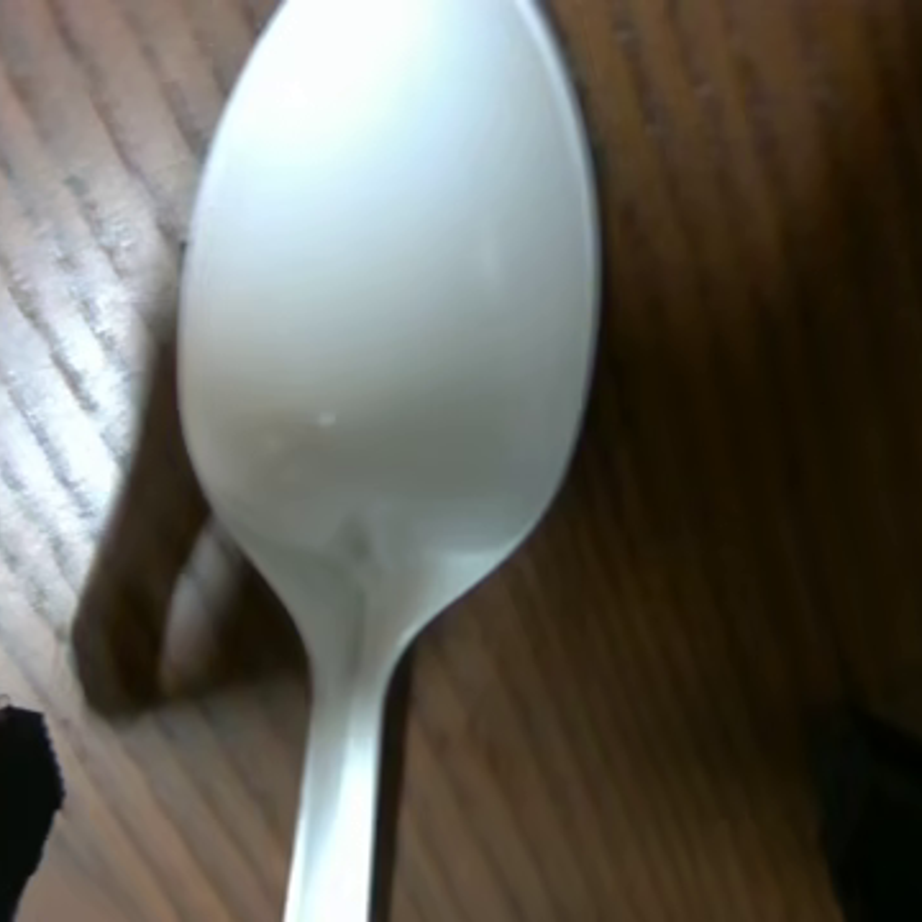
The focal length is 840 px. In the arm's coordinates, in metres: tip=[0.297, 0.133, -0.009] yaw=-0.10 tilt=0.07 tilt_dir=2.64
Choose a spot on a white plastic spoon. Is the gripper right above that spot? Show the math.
White plastic spoon: pixel (380, 336)
Where the gripper would land: (418, 725)
Offset right in the picture ≈ -0.004 m
Offset up in the picture ≈ 0.049 m
Picture right, in the arm's axes = (cos(yaw), sin(yaw)) = (cos(-0.10), sin(-0.10)) = (0.995, -0.100)
Picture up, in the arm's axes = (-sin(yaw), cos(yaw)) = (0.100, 0.995)
Move = offset right · picture right + offset up · picture up = -0.004 · (0.995, -0.100) + 0.049 · (0.100, 0.995) = (0.001, 0.049) m
Target = tip + move = (0.297, 0.133) + (0.001, 0.049) = (0.298, 0.182) m
Length of the move = √(0.001² + 0.049²) = 0.049 m
Lined up (within 0.02 m)? 0.049 ≥ 0.02, so no
